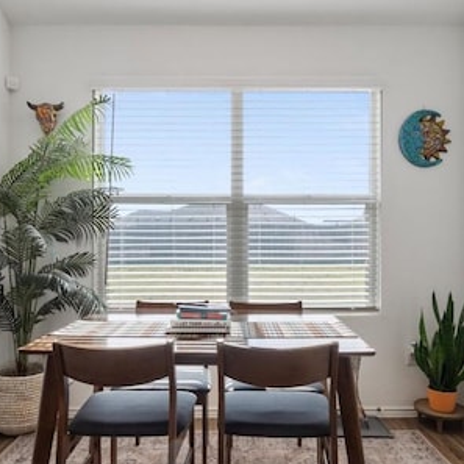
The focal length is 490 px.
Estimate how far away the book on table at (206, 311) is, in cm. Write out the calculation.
Edge pixels: (177, 311), (229, 311)
Real size ≈ 23.0 cm
Size in pixels = 229 − 177 = 52 px
Distance = focal length × real size / size in pixels = 490 × 23.0 / 52 = 216.7 cm
